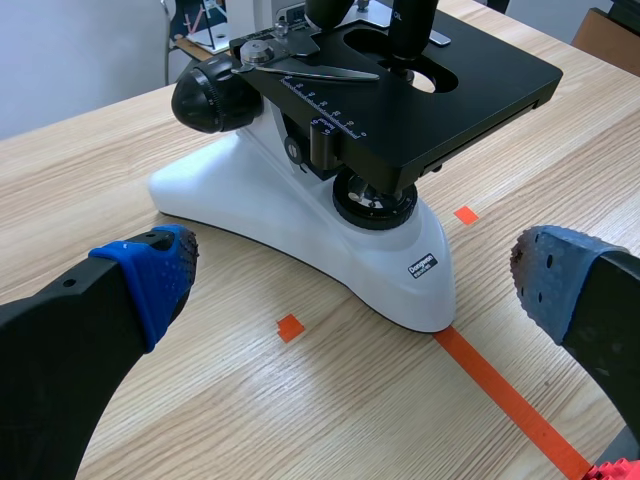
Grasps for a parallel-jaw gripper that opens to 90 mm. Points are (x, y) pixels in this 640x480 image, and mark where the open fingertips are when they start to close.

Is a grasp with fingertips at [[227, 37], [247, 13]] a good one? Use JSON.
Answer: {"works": false, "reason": "misses"}

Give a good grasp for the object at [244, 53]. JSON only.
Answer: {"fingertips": [[231, 82], [280, 32]]}

